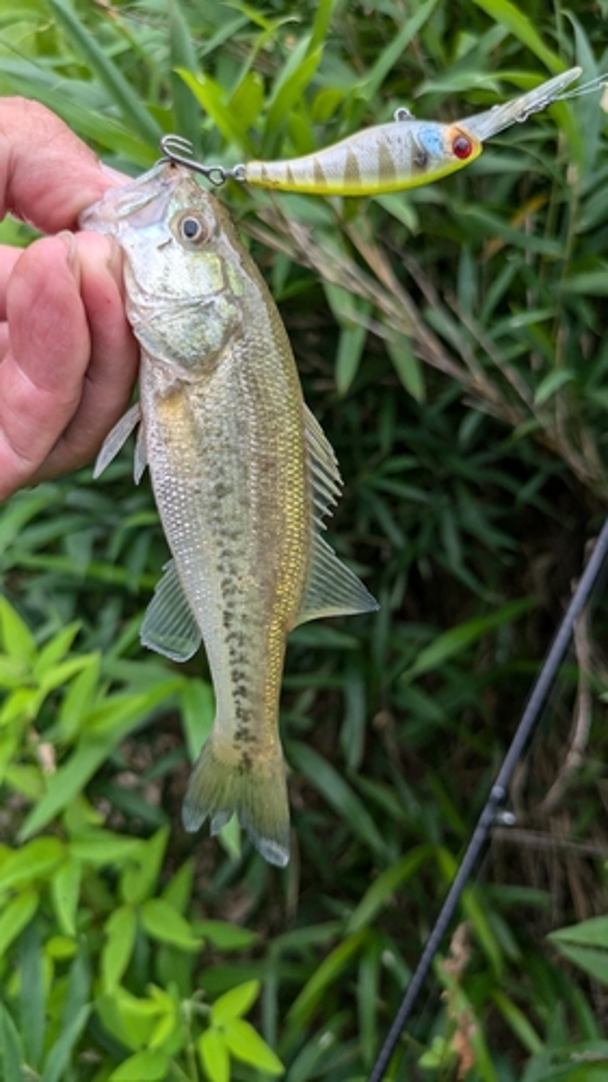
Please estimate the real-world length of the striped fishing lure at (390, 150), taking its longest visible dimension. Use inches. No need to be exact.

4 in

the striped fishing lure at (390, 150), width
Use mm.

17 mm

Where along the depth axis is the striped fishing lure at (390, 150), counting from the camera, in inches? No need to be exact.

14 in

